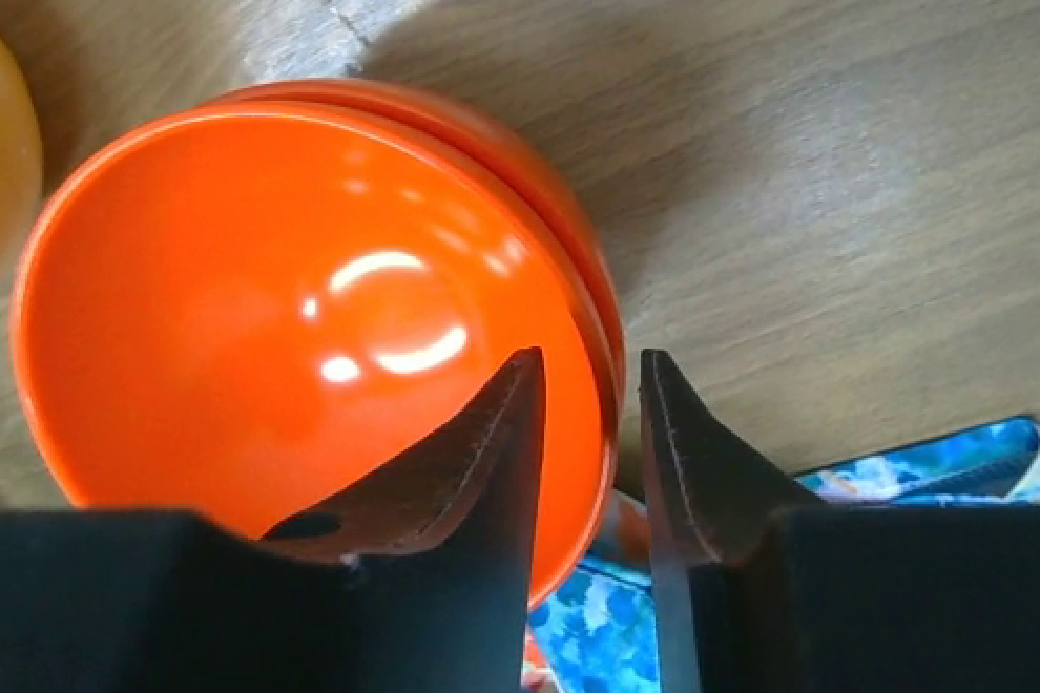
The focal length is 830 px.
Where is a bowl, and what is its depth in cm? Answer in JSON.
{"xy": [269, 292], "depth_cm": 18.5}
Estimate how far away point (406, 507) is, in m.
0.080
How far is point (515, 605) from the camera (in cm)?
11.2
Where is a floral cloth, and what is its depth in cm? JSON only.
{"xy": [591, 654], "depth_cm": 21.0}
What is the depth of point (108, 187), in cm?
14.9
